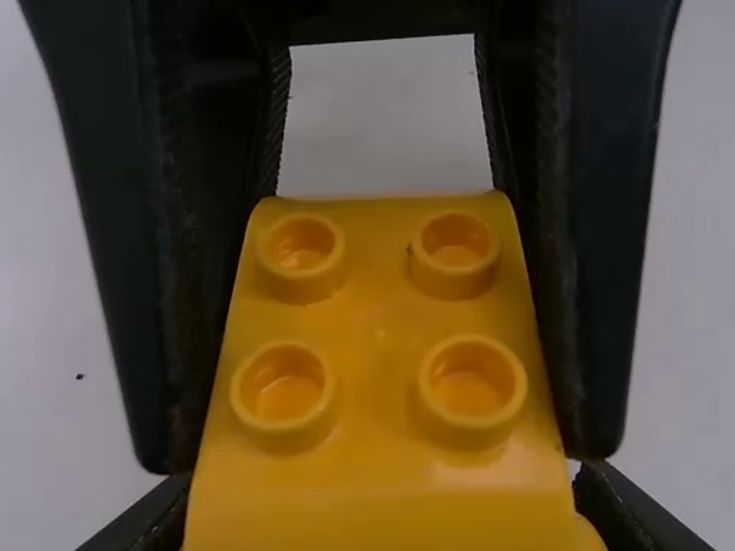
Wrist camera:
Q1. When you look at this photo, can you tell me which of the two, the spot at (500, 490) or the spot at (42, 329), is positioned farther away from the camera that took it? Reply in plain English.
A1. It's the spot at (42, 329).

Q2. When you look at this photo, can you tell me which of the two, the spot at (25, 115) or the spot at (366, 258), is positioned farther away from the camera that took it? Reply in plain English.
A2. It's the spot at (25, 115).

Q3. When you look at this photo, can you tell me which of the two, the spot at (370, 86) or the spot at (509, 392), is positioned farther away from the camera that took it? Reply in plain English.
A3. It's the spot at (370, 86).

